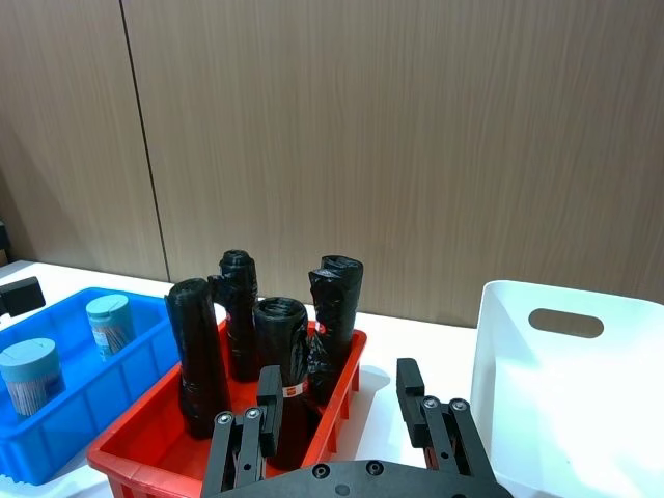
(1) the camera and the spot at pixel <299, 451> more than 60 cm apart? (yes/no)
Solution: No
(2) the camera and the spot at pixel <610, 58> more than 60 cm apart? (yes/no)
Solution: No
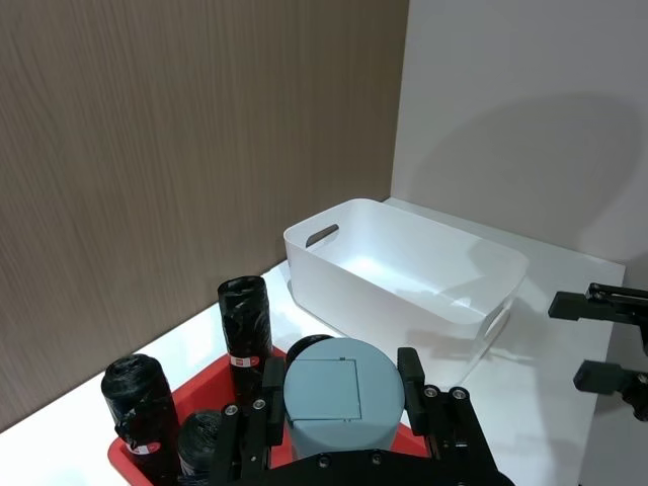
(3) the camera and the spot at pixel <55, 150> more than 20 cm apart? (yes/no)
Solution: Yes
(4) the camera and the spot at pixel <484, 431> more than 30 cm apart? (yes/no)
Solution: Yes
